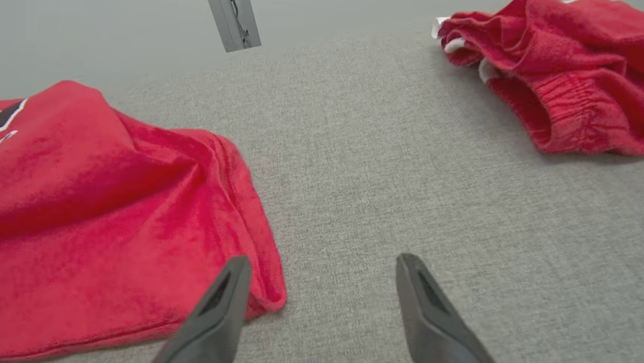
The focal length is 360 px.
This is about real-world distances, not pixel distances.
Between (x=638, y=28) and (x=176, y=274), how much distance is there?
0.232 m

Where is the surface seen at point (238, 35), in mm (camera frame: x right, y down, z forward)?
(-147, -256, 651)

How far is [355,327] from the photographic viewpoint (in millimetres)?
129

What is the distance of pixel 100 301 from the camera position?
5.64 inches

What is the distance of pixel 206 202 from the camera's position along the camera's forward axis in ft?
0.568

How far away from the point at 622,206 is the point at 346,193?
118 mm

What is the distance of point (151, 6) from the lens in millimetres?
600

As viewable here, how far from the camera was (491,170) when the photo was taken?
0.575ft

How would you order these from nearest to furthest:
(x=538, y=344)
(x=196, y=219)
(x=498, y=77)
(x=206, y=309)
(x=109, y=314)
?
(x=206, y=309) → (x=538, y=344) → (x=109, y=314) → (x=196, y=219) → (x=498, y=77)

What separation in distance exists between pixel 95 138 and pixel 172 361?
0.144m

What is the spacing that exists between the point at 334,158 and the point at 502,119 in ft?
0.317

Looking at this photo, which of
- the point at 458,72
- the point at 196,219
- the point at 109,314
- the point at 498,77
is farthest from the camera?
the point at 458,72

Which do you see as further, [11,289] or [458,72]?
[458,72]

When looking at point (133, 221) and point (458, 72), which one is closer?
point (133, 221)

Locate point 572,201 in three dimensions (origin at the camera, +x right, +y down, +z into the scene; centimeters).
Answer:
(10.9, 0.9, 15.6)

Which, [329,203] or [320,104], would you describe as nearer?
[329,203]

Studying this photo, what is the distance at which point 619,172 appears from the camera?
166mm

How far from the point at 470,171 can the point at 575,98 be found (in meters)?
0.053

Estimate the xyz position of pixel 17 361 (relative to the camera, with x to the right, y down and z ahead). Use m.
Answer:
(-0.122, 0.072, 0.135)

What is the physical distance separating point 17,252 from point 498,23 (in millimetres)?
250

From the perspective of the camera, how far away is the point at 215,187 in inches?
6.84

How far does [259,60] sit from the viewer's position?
0.334 m

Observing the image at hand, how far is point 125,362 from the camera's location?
0.129 metres
